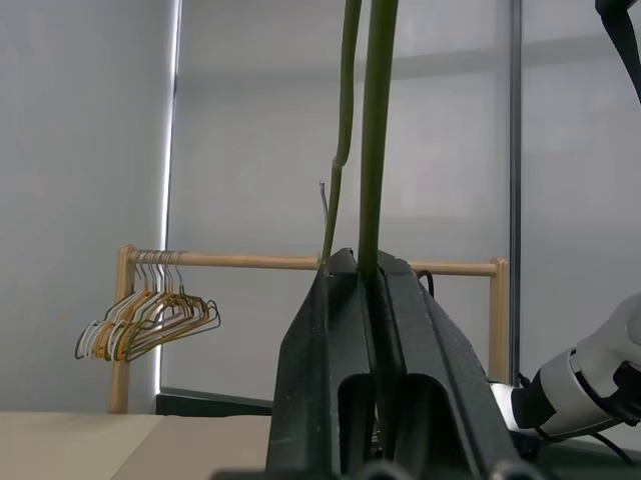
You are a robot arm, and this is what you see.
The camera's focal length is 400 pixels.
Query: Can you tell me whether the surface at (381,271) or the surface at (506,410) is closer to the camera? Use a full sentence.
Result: Of the surface at (381,271) and the surface at (506,410), the camera is closer to the surface at (381,271).
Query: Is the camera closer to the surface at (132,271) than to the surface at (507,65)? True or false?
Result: true
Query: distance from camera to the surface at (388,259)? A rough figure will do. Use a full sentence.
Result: The camera sees the surface at (388,259) at a depth of 0.08 m.
